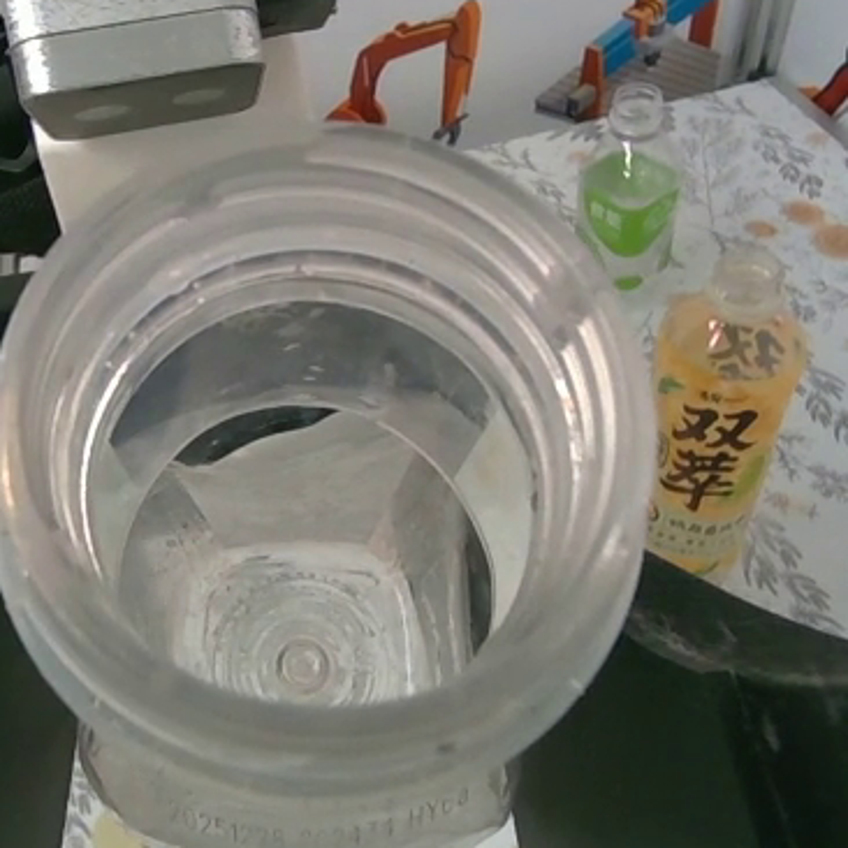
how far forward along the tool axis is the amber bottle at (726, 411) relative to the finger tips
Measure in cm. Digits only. 15.7
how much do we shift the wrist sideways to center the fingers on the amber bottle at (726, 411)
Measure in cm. right 18.8
